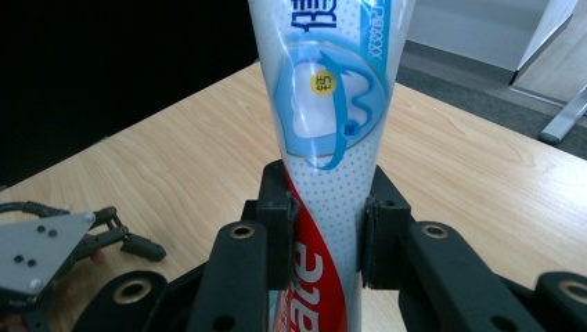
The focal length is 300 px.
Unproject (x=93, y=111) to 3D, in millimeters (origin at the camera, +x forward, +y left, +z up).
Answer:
(700, 467, 127)

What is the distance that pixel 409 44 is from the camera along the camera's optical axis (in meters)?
1.618

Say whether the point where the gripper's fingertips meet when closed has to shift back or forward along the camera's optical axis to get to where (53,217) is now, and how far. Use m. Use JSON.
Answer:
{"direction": "forward", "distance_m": 0.095}

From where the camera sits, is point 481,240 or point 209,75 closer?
point 481,240

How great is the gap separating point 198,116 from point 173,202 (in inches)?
6.52

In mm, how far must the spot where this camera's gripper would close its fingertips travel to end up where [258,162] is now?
285

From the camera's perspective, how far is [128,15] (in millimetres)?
650

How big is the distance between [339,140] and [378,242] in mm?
27

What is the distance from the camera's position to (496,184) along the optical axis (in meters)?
0.334

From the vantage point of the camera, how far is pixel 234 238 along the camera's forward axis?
67 millimetres

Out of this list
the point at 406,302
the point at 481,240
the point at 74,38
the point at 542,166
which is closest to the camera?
the point at 406,302

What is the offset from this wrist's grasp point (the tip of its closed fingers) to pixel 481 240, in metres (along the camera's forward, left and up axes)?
(0.180, -0.175, -0.066)

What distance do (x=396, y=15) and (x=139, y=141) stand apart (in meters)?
0.456

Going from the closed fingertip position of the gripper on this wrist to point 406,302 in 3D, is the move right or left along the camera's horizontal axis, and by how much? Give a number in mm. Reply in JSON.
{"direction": "right", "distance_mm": 18}

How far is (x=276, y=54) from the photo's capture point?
0.227 ft

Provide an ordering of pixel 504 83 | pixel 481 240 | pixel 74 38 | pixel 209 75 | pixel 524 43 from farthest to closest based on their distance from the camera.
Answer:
pixel 504 83 > pixel 524 43 > pixel 209 75 > pixel 74 38 > pixel 481 240

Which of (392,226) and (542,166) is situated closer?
(392,226)

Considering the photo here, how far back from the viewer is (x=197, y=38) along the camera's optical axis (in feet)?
2.562

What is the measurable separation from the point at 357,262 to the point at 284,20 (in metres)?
0.064

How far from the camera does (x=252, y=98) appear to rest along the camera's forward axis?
49.2cm

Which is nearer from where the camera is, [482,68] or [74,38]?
[74,38]

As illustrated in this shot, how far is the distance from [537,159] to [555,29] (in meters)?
1.770

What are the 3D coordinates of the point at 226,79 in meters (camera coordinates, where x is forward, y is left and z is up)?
(0.541, 0.120, 0.155)

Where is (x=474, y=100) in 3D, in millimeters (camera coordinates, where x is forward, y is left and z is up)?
(1397, -846, 305)

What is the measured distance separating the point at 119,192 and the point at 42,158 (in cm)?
45.2

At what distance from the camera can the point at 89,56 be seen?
63.9 centimetres

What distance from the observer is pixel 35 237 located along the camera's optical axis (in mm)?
197
